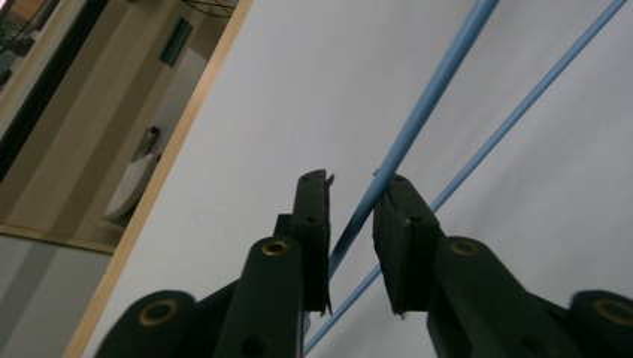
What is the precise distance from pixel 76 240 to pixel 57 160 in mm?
304

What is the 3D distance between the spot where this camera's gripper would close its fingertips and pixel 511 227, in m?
0.097

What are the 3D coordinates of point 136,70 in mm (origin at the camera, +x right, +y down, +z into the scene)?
(-728, -437, 1299)

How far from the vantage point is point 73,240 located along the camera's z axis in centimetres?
119.2

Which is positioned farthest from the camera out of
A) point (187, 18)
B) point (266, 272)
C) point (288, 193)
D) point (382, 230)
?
point (187, 18)

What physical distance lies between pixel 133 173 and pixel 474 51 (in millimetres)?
1861

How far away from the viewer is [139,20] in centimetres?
128.1

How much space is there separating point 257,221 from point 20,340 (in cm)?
133.7

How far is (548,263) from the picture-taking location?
0.143 meters

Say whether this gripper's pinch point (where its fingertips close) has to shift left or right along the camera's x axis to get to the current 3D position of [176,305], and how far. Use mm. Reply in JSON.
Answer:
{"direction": "left", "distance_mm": 35}

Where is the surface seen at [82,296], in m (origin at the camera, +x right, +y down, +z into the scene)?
(-0.872, 0.436, 1.196)

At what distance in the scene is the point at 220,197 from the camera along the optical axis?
1.032 feet

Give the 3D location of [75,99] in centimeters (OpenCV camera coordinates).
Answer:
(-87.1, -28.8, 115.8)

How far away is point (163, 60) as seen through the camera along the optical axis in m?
1.371

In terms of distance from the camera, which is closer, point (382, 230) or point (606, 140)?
point (382, 230)

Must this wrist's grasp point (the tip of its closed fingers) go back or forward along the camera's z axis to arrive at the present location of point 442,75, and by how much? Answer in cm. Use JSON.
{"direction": "back", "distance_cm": 3.9}

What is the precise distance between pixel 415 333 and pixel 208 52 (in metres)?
2.053

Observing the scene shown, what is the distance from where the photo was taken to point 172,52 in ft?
4.566

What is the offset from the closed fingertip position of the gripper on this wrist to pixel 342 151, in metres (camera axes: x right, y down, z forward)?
(0.009, -0.028, 0.129)

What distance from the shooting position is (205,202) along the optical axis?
327 millimetres

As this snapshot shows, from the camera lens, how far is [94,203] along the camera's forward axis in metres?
1.232

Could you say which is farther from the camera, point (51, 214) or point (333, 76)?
point (51, 214)

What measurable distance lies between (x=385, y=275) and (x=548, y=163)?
121mm

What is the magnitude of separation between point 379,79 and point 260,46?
0.194 m

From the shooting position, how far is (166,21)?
1.357 m

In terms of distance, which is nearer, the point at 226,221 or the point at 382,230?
the point at 382,230

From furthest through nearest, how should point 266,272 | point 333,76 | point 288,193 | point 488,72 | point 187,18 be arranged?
point 187,18, point 333,76, point 288,193, point 488,72, point 266,272
